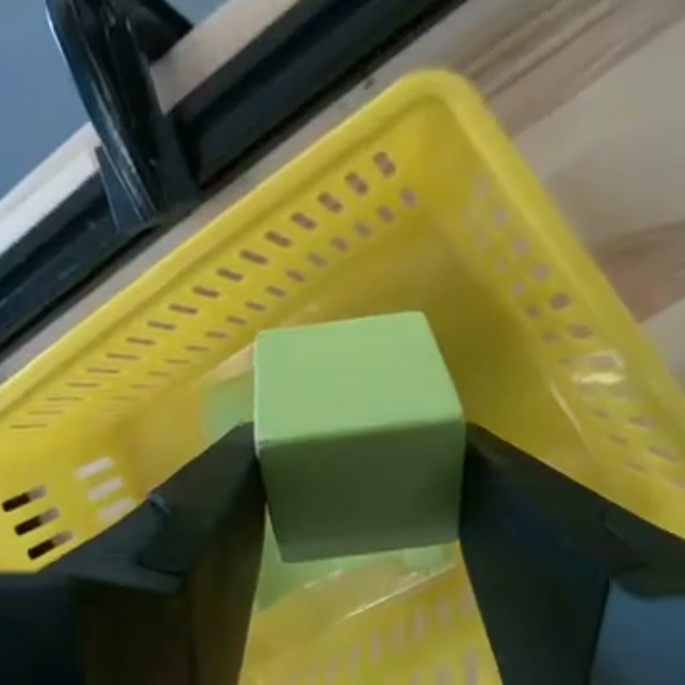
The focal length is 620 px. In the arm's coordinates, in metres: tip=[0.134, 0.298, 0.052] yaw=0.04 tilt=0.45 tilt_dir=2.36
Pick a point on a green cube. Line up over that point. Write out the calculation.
Green cube: at (356, 402)
Going straight down, the gripper lands at: (365, 455)
Gap right in the picture ≈ 0.001 m
Gap up in the picture ≈ 0.011 m
Picture right, in the arm's axes = (cos(yaw), sin(yaw)) = (cos(0.04), sin(0.04)) = (0.999, 0.040)
Picture up, in the arm's axes = (-sin(yaw), cos(yaw)) = (-0.040, 0.999)
Move = gap right × picture right + gap up × picture up = 0.001 × (0.999, 0.040) + 0.011 × (-0.040, 0.999) = (0.001, 0.011) m
Target = tip + move = (0.134, 0.298) + (0.001, 0.011) = (0.135, 0.309) m
Length of the move = √(0.001² + 0.011²) = 0.011 m
Lined up before the move (within 0.02 m)? 0.011 < 0.02, so yes
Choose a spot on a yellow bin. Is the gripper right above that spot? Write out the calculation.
Yellow bin: at (404, 219)
Going straight down, the gripper lands at: (365, 455)
Gap right in the picture ≈ -0.003 m
Gap up in the picture ≈ 0.051 m
Picture right, in the arm's axes = (cos(yaw), sin(yaw)) = (cos(0.04), sin(0.04)) = (0.999, 0.040)
Picture up, in the arm's axes = (-sin(yaw), cos(yaw)) = (-0.040, 0.999)
Move = gap right × picture right + gap up × picture up = -0.003 × (0.999, 0.040) + 0.051 × (-0.040, 0.999) = (-0.005, 0.051) m
Target = tip + move = (0.134, 0.298) + (-0.005, 0.051) = (0.129, 0.349) m
Length of the move = √((-0.005)² + 0.051²) = 0.051 m
Lined up (within 0.02 m)? 0.051 ≥ 0.02, so no
